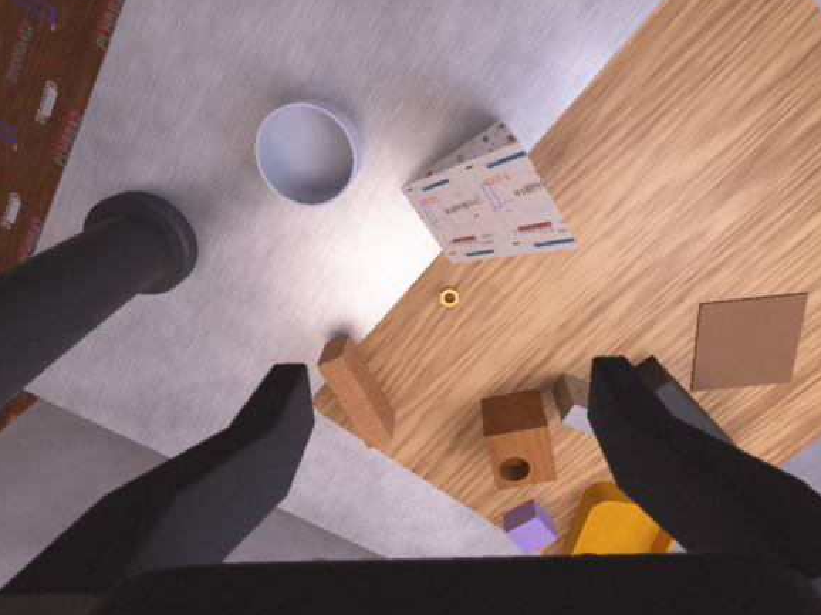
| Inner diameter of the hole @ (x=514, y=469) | 0.030 m |
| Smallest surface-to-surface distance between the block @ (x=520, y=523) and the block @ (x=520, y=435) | 0.080 m |
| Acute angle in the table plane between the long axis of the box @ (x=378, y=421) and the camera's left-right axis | 65 deg |
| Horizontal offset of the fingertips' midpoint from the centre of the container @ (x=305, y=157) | 0.111 m |
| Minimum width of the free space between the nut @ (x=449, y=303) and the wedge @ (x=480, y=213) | 0.022 m |
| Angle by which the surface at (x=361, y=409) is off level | 1 deg |
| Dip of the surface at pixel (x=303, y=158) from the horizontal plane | 0 deg |
